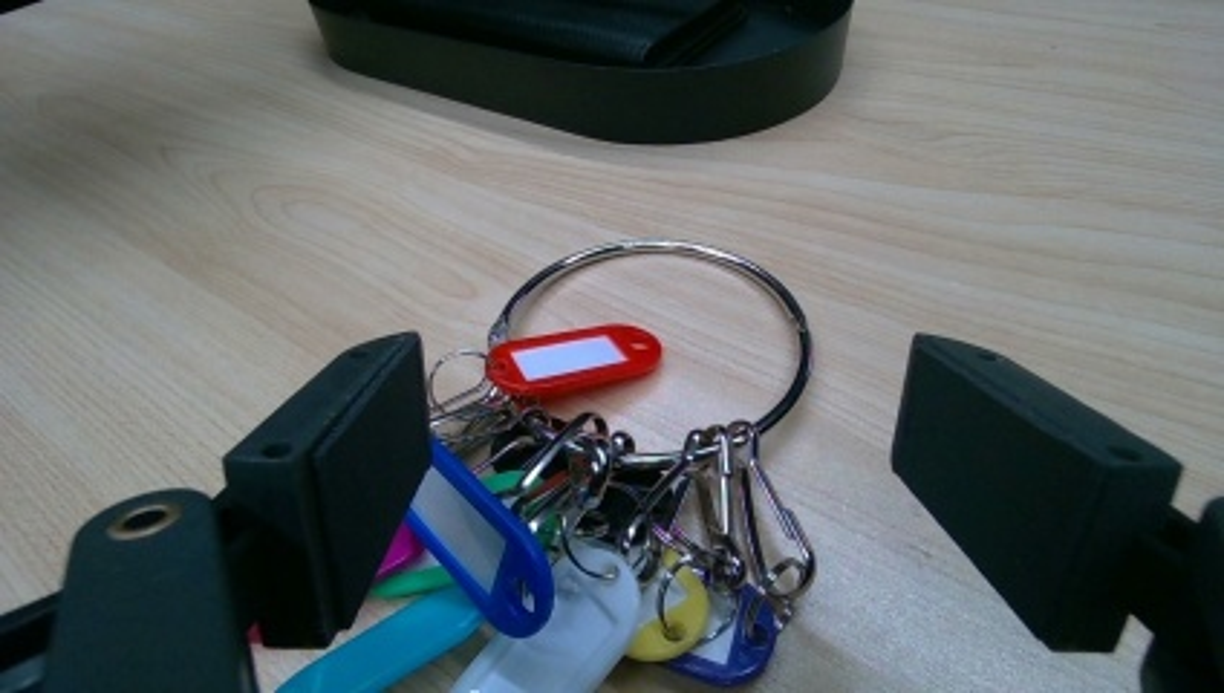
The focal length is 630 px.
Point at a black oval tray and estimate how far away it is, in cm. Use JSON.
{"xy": [766, 73], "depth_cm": 22.9}
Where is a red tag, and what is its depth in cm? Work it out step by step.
Pixel: (555, 365)
Endpoints: (489, 376), (659, 345)
Size in pixels = sqrt((659 - 489)**2 + (376 - 345)**2) = 173 px
True size ~ 4.6 cm
Distance = focal length * true size / size in pixels = 630 * 4.6 / 173 = 16.8 cm
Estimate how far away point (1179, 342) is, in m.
0.16
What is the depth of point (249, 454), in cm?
6.5
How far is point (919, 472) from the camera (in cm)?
9.4
